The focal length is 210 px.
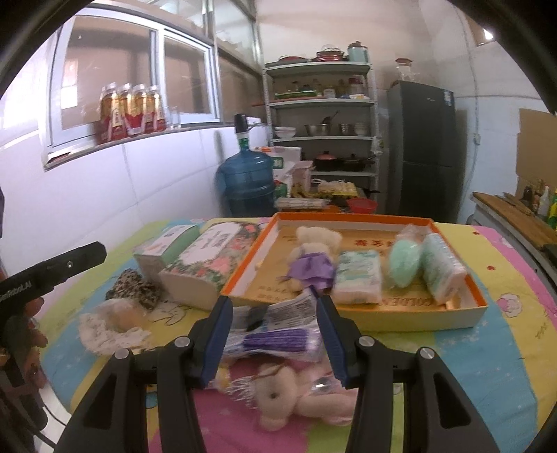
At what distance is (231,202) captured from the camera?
1.08 m

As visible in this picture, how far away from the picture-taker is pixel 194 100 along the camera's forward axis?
2.969ft

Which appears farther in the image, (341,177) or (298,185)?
(341,177)

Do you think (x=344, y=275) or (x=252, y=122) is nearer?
(x=344, y=275)

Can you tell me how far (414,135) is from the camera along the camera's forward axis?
1.33 meters

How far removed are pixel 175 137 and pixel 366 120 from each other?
6.306 feet

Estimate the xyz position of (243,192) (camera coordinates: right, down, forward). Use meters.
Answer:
(-0.161, -0.253, 1.033)

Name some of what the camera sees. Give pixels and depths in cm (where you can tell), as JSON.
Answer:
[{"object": "worktop", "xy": [494, 352]}, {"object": "orange-rimmed tray", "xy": [410, 220], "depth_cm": 33.3}]

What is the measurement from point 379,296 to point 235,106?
5.674 feet

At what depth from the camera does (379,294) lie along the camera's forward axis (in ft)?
0.68

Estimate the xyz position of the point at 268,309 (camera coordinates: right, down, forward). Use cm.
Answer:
(-0.6, 5.7, 18.0)

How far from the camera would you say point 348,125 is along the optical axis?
1.81m

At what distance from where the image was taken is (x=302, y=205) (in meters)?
1.03

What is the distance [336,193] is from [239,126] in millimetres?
792

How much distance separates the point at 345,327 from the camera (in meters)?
0.09

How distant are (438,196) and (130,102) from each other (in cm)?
222.2

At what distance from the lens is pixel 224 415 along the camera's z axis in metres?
0.13

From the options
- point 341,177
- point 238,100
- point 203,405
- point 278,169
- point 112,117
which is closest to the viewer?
point 203,405
